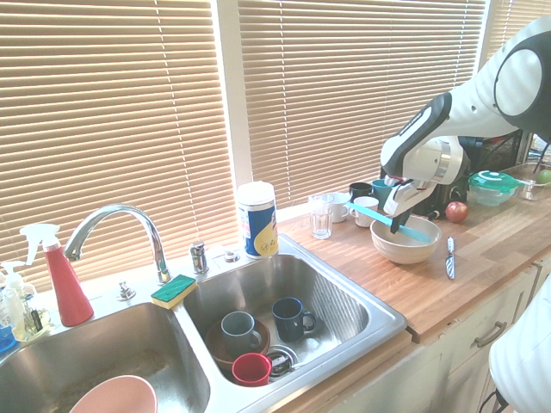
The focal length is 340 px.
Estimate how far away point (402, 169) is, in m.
0.742
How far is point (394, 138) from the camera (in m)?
0.737
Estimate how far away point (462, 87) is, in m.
0.566
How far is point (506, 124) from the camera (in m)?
0.523
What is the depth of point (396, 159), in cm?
72.6
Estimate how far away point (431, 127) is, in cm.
60.8
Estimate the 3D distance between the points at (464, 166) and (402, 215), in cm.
23.9
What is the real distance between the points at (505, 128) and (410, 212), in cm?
44.8
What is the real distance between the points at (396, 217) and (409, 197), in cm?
8.8
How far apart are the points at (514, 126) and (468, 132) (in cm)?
6.6
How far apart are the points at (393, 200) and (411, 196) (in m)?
0.071
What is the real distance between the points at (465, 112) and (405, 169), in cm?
20.3
